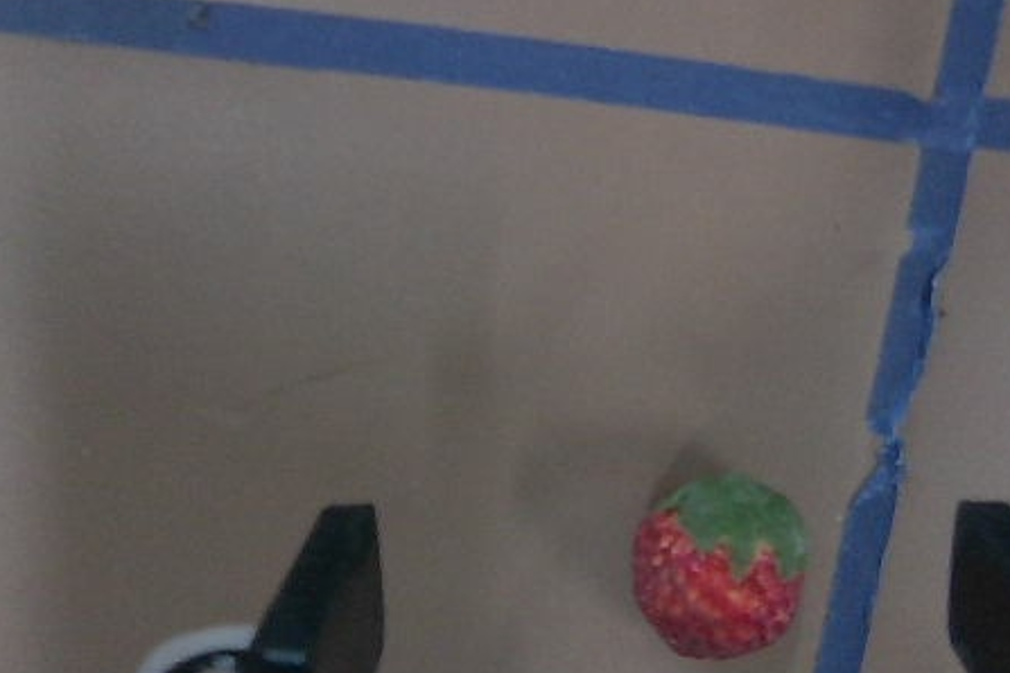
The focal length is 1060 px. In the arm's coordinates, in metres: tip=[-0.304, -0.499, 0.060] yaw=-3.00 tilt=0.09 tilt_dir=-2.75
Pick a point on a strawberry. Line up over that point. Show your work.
Strawberry: at (717, 547)
Spot straight below the gripper: (629, 446)
Error right in the picture ≈ 0.013 m
Error up in the picture ≈ -0.011 m
Picture right, in the arm's axes = (cos(yaw), sin(yaw)) = (cos(-3.00), sin(-3.00)) = (-0.990, -0.141)
Picture up, in the arm's axes = (-sin(yaw), cos(yaw)) = (0.141, -0.990)
Move = error right × picture right + error up × picture up = 0.013 × (-0.990, -0.141) + (-0.011) × (0.141, -0.990) = (-0.014, 0.009) m
New position = tip + move = (-0.304, -0.499) + (-0.014, 0.009) = (-0.318, -0.490) m
Length of the move = √((-0.014)² + 0.009²) = 0.017 m
Lined up before moving (within 0.02 m)? 0.017 < 0.02, so yes
